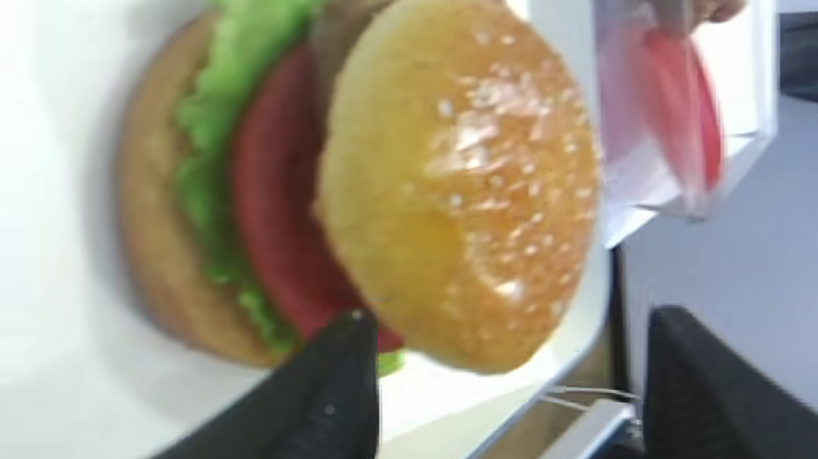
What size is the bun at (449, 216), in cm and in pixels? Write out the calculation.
Physical span ~ 7.9 cm
Endpoints: (412, 346), (508, 10)
Span in the image = sqrt((508 - 412)**2 + (346 - 10)**2) = 349 px
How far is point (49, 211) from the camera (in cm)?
15.5
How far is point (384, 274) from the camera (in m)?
0.152
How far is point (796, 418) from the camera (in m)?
0.084
